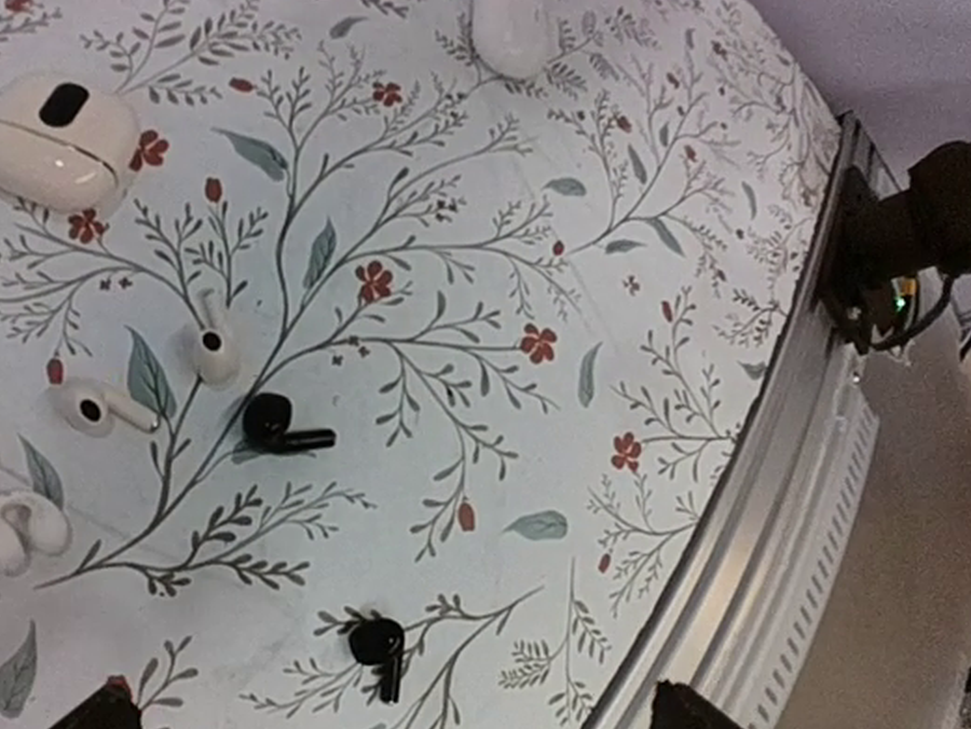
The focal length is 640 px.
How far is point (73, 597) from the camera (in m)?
0.17
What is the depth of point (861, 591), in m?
0.34
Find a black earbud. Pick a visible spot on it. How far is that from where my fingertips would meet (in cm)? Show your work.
Where the fingertips would meet: at (395, 725), depth ≈ 9.4 cm
Black earbud: at (269, 412), depth ≈ 19.6 cm
Forward = object depth - fingertip depth = 19.6 - 9.4 = 10.2 cm
Right of the fingertips ≈ -3.9 cm
Down from the fingertips ≈ -4.9 cm
Straight-line distance = √(forward² + right² + down²) = √(10.2² + (-3.9)² + (-4.9)²) = 12.0 cm
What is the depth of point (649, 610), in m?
0.26
